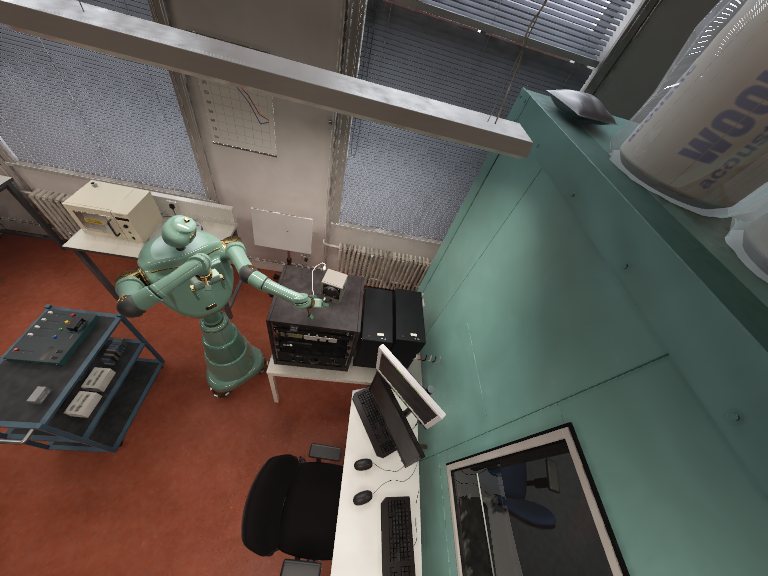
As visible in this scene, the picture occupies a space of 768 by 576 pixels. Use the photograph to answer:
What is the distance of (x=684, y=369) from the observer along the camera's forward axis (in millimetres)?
628

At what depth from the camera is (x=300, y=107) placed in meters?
2.090

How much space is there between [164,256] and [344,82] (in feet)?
3.767

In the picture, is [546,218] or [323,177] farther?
[323,177]

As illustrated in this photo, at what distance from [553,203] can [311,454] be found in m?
1.868

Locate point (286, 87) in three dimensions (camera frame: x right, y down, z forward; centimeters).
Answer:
(-30.5, -62.6, 87.1)

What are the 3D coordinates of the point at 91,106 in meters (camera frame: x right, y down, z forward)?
(-2.221, -1.378, 2.117)

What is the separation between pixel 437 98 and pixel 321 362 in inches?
83.22

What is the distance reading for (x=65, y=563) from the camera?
5.736ft

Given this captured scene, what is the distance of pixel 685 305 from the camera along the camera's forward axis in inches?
25.34

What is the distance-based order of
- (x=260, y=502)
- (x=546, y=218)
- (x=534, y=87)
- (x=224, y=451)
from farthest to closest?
(x=224, y=451)
(x=534, y=87)
(x=260, y=502)
(x=546, y=218)

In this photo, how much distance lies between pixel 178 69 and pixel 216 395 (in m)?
2.356

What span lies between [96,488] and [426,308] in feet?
9.044

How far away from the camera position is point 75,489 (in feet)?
6.409

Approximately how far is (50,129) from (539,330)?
378.9cm

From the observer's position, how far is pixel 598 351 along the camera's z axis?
838 millimetres

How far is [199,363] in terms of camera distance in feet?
8.647

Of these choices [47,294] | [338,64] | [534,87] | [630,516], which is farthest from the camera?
[47,294]

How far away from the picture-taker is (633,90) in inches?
77.80

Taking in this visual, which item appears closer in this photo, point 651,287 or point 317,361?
point 651,287

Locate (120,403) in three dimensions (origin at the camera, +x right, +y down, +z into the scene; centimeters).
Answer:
(-210.2, 92.2, 222.5)

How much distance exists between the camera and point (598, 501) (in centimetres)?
76.4

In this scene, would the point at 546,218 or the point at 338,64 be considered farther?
the point at 338,64
